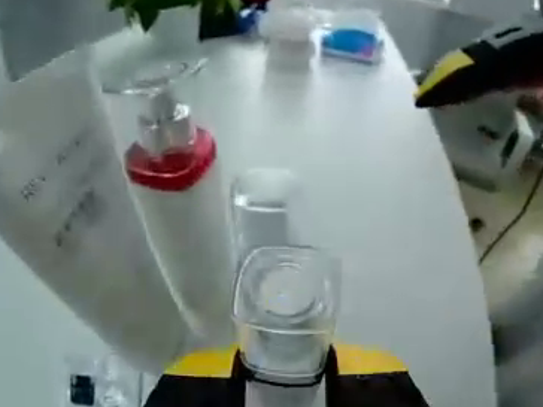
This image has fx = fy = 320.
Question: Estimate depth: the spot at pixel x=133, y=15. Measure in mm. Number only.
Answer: 632

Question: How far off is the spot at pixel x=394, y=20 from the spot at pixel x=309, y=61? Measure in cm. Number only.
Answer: 157.4

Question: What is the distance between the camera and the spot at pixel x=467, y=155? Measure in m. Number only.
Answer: 1.045

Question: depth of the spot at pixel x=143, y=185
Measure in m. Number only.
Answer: 0.132

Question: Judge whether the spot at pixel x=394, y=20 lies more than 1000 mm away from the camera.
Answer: Yes

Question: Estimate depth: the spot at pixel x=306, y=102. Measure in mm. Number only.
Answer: 484

